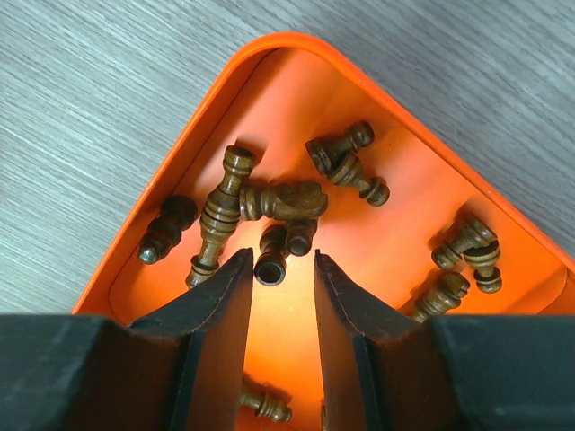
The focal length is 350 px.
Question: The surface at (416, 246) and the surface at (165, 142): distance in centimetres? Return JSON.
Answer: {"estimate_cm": 12.9}

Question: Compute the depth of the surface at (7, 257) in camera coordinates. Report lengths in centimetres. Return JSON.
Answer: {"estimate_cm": 19.6}

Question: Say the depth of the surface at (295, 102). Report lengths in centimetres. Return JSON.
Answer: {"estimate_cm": 14.8}

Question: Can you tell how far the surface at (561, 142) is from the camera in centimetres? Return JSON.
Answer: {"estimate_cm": 14.9}

